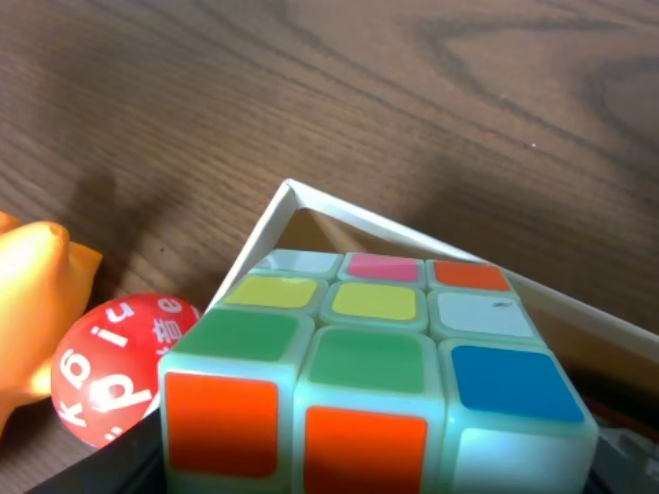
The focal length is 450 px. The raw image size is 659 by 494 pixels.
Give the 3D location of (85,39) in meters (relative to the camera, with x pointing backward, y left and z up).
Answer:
(-0.314, 0.165, 0.142)

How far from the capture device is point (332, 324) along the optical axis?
0.075 m

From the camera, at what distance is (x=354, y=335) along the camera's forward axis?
72 millimetres

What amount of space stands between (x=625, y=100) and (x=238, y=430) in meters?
0.240

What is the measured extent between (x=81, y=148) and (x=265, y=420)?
0.277 m

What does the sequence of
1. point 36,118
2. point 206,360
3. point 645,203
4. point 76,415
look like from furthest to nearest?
1. point 36,118
2. point 645,203
3. point 76,415
4. point 206,360

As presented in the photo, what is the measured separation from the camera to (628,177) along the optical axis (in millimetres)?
199

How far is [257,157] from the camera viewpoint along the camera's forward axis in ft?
0.825

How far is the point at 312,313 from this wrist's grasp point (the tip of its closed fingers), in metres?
0.030

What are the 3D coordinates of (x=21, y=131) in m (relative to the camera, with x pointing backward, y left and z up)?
(-0.300, 0.198, 0.075)

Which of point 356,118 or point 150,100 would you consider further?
point 150,100

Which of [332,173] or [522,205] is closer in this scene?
[522,205]

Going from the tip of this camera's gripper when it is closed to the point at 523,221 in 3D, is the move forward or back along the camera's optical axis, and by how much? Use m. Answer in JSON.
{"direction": "forward", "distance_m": 0.111}

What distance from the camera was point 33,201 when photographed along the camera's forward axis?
27.9cm

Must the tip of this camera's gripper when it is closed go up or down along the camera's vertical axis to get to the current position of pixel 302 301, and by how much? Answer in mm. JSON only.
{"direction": "up", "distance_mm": 25}

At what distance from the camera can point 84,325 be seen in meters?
0.175

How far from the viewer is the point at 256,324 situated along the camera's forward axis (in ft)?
0.241

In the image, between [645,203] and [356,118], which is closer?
[645,203]

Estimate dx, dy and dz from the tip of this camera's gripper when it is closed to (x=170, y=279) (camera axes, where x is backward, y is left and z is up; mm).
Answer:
(-146, 90, 17)

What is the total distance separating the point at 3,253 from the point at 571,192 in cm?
25.3

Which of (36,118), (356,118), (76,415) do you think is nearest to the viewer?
(76,415)

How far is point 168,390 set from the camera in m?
0.063

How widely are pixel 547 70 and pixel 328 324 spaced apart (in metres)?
0.217

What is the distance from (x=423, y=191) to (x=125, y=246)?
165 millimetres

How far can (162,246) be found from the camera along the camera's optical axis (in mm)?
248

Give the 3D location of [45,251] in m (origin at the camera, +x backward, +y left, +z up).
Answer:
(-0.193, 0.117, -0.002)

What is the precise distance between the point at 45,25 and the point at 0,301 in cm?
23.2
